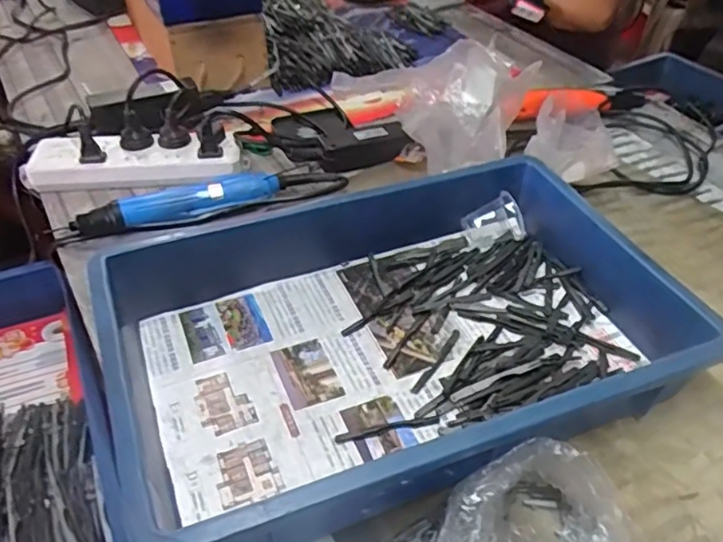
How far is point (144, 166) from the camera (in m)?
0.68
